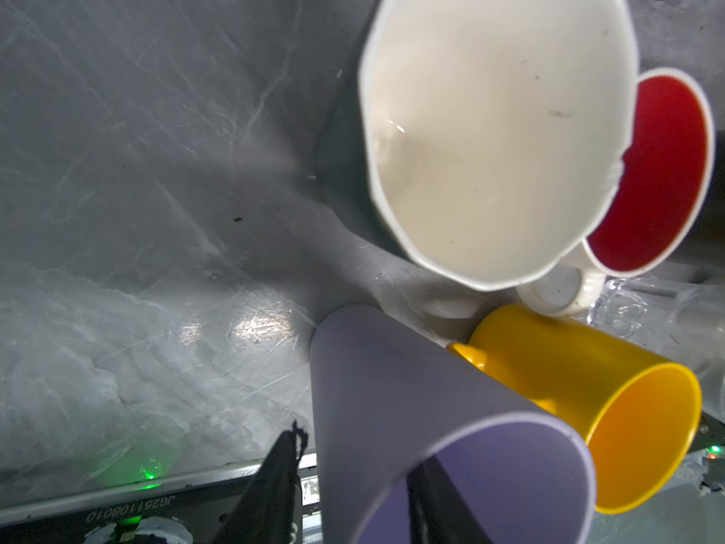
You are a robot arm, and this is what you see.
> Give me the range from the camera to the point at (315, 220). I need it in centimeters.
Approximately 18.0 centimeters.
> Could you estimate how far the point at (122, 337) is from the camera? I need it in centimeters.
The camera is 16.1 centimeters from the point at (122, 337).
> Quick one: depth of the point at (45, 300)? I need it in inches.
About 5.8 inches from the camera.
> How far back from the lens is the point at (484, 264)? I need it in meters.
0.096 meters or so.
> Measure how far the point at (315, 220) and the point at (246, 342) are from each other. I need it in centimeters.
My estimate is 8.1 centimeters.
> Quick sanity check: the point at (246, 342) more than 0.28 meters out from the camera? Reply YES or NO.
NO.
